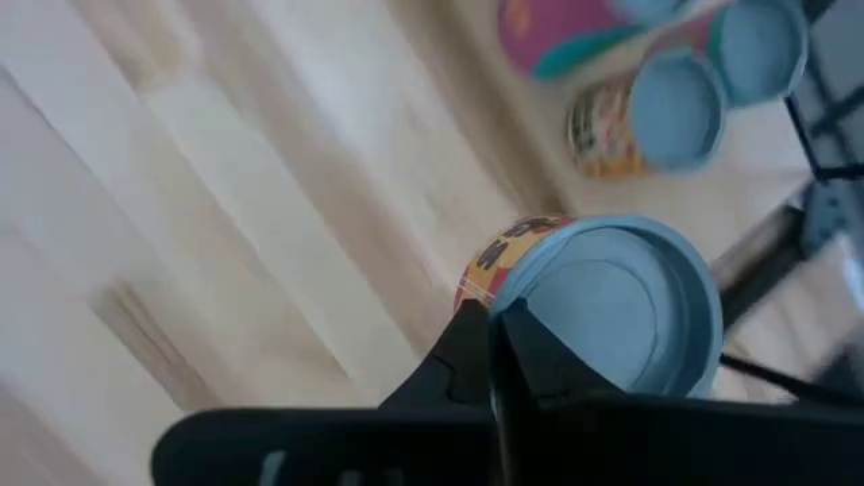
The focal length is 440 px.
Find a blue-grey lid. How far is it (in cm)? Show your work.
Pixel: (679, 95)
Edge pixels: (677, 49), (677, 169)
Size in the image = 169 - 49 = 120 px
Real size ≈ 6.3 cm
Distance = focal length × real size / size in the image = 440 × 6.3 / 120 = 23.1 cm
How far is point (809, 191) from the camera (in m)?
0.372
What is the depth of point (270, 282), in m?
0.268
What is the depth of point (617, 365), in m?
0.126
